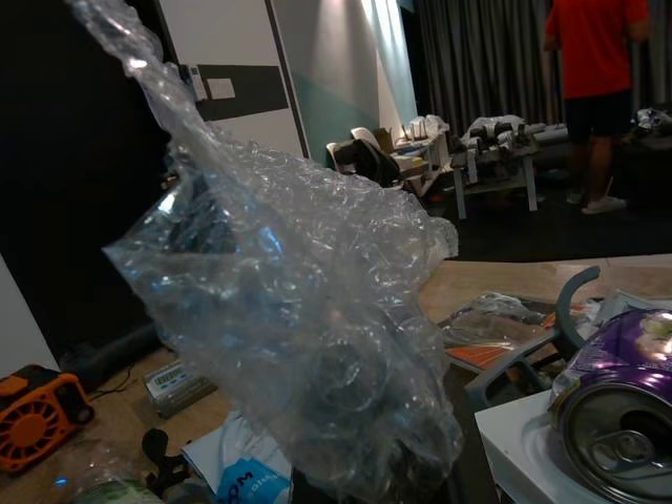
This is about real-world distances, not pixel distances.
Question: distance from pixel (x=551, y=446) to pixel (x=172, y=426)?
Answer: 0.378 metres.

Question: I need to know: is pixel (x=551, y=446) over 0.1 metres from the camera? Write 1 for yes and 0 for no.
Answer: 1

Question: Can you tell how far pixel (x=596, y=435) is from the camera?
Answer: 0.189 metres.

Question: which one is more distant pixel (x=53, y=418) or pixel (x=203, y=445)
Answer: Pixel (x=53, y=418).

Question: What depth would a depth sensor at the camera report for pixel (x=572, y=333)?
Answer: 0.289 metres.

Question: In this image, which is closer: pixel (x=411, y=207) or pixel (x=172, y=426)?
Answer: Pixel (x=411, y=207).

